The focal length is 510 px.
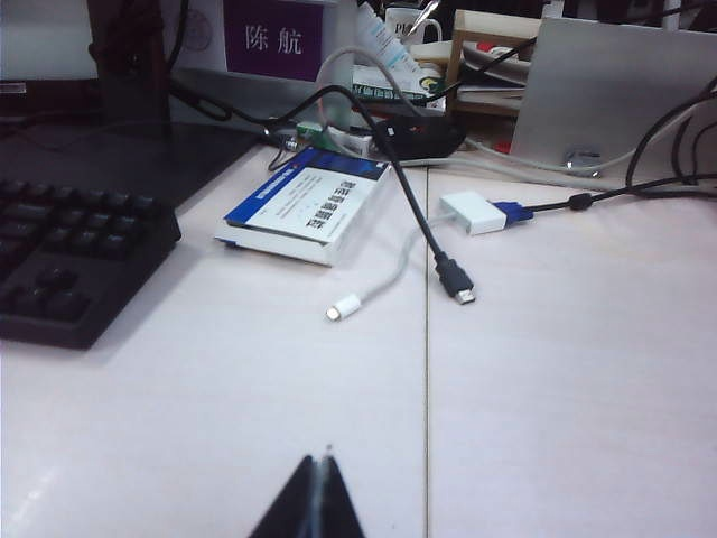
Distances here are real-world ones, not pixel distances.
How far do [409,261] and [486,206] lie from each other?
0.381ft

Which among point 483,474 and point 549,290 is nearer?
point 483,474

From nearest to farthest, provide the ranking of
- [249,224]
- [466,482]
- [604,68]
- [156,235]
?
[466,482] → [156,235] → [249,224] → [604,68]

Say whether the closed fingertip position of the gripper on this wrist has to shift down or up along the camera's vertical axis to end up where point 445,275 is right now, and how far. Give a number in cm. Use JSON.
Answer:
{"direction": "up", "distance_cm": 3.4}

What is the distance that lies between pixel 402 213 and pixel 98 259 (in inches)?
10.78

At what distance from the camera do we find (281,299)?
37.6 cm

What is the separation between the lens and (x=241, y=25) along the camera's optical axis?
562 mm

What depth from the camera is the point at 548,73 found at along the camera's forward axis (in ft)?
1.877

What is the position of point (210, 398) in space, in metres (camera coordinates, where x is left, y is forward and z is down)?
(0.091, 0.294, 0.074)

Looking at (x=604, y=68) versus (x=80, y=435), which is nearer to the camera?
(x=80, y=435)

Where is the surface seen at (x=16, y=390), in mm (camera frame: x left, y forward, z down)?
(200, 290, 68)

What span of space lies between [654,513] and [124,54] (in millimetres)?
586

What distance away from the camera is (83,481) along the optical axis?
24.6cm

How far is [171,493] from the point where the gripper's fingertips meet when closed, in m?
0.185

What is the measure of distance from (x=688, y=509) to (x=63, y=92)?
0.691 metres

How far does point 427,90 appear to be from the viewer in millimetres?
652

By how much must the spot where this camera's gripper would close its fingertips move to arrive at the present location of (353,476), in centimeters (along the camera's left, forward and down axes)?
(-0.2, 16.2, 6.6)

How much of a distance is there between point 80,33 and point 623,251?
644 millimetres

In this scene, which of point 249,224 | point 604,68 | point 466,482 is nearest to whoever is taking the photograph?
point 466,482

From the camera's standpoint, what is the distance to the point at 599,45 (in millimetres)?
548

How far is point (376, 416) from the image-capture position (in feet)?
0.952

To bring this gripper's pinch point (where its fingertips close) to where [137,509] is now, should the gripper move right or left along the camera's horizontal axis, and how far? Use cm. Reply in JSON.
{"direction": "left", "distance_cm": 9.7}

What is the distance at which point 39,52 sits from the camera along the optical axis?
0.609 meters

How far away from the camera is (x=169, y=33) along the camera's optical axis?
1.797 feet

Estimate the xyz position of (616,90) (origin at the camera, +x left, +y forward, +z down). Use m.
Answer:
(-0.278, 0.572, -0.201)

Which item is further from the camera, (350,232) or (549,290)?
(350,232)

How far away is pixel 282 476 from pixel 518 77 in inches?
22.16
